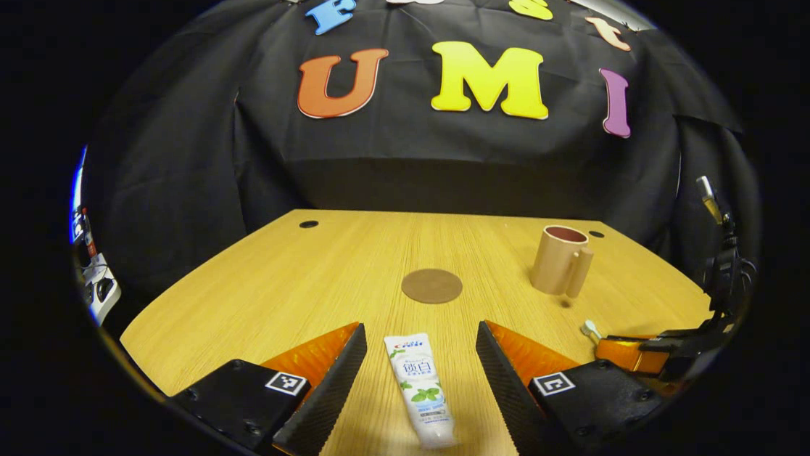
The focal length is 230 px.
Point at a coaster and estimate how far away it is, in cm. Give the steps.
Pixel: (431, 286)
Edges: (401, 286), (462, 286)
Apparent span = 462 - 401 = 61 px
Actual span ≈ 9.1 cm
Depth = focal length * actual span / apparent span = 230 * 9.1 / 61 = 34.3 cm
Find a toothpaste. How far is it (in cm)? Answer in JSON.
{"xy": [420, 391], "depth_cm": 15.3}
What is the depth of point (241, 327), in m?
0.202
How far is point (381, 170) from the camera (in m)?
0.663
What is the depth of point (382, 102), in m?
0.572
